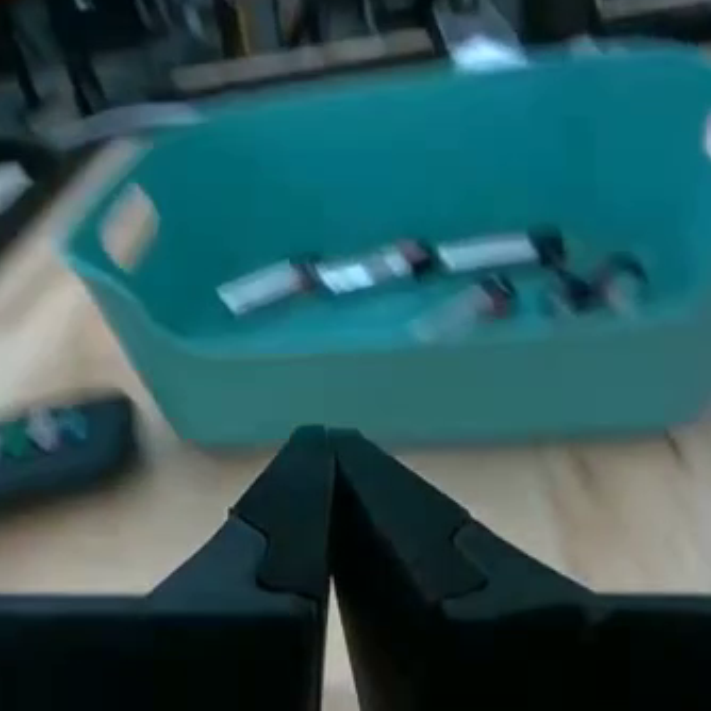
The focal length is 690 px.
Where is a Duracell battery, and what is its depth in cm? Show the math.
Location: (494, 252)
Endpoints: (435, 256), (564, 246)
Apparent size = √((564 − 435)² + (256 − 246)²) = 129 px
Actual size ≈ 5.1 cm
Depth = focal length × actual size / apparent size = 690 × 5.1 / 129 = 27.3 cm
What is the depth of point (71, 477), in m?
0.207
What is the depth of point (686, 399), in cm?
18.8
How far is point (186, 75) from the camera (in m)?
0.655
